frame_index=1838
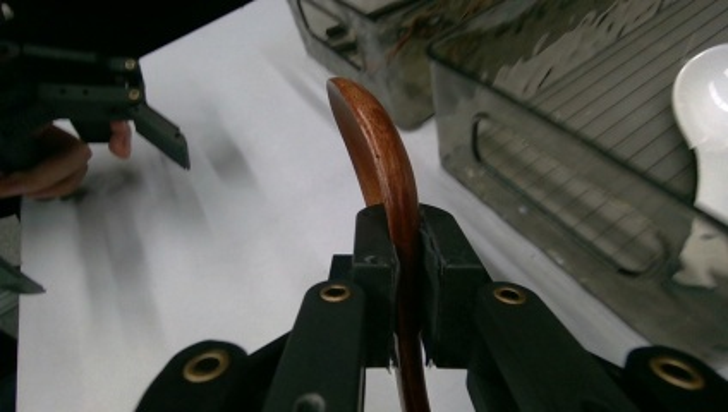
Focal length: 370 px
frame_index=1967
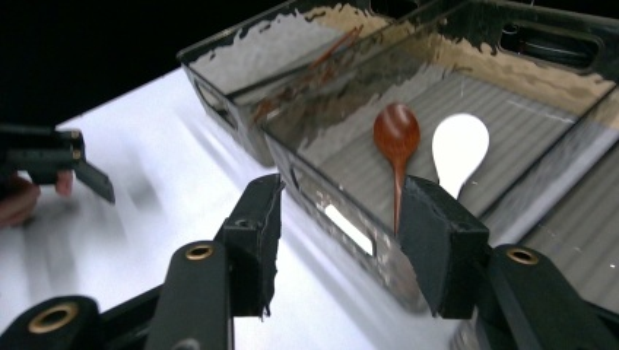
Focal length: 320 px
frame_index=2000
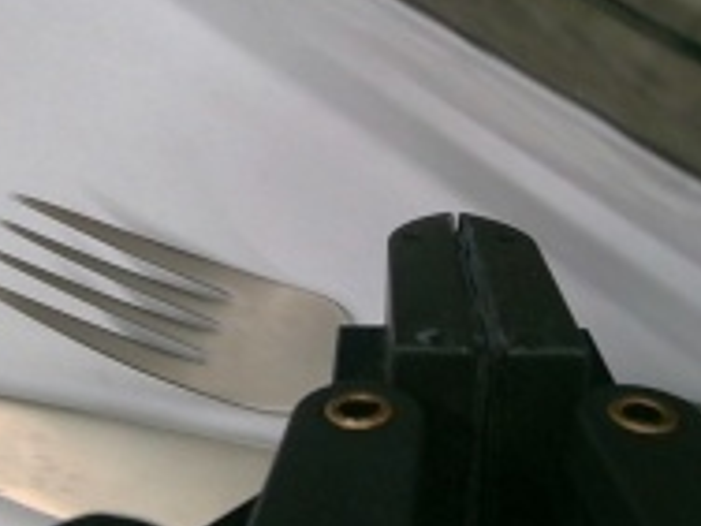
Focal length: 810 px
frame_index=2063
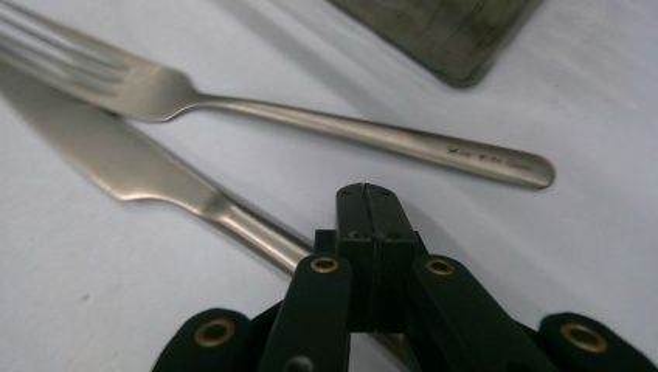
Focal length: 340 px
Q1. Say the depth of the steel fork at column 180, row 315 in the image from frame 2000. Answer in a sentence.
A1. The camera sees the steel fork at column 180, row 315 in the image from frame 2000 at a depth of 15.0 cm.

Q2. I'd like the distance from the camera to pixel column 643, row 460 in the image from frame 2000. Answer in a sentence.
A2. In camera coordinates, pixel column 643, row 460 in the image from frame 2000 has a depth of 6.4 cm.

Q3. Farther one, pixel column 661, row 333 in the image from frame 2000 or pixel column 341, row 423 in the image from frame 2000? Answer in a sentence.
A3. Comparing pixel column 341, row 423 in the image from frame 2000 and pixel column 661, row 333 in the image from frame 2000, the more distant object is pixel column 661, row 333 in the image from frame 2000.

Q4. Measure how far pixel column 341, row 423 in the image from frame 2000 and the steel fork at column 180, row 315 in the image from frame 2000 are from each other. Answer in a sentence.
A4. The direct distance between pixel column 341, row 423 in the image from frame 2000 and the steel fork at column 180, row 315 in the image from frame 2000 works out to 8.7 cm.

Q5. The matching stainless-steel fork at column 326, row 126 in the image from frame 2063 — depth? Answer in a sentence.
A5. Judging by eye, the matching stainless-steel fork at column 326, row 126 in the image from frame 2063 is 12.0 cm from the camera.

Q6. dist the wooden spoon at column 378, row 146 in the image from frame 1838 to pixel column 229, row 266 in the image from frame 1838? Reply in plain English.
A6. Straight-line distance, the wooden spoon at column 378, row 146 in the image from frame 1838 to pixel column 229, row 266 in the image from frame 1838: 16.2 cm.

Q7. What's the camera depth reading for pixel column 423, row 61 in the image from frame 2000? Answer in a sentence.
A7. Pixel column 423, row 61 in the image from frame 2000 sits 16.9 cm from the camera.

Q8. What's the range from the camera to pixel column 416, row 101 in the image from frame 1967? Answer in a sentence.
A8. Looking through the camera, pixel column 416, row 101 in the image from frame 1967 is about 33.8 cm away.

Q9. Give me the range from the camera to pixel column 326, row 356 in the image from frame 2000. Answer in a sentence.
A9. The depth of pixel column 326, row 356 in the image from frame 2000 is 14.3 cm.

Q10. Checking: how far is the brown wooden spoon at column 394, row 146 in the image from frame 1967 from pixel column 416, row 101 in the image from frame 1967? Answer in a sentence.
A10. Going straight from the brown wooden spoon at column 394, row 146 in the image from frame 1967 to pixel column 416, row 101 in the image from frame 1967 covers 9.1 cm.

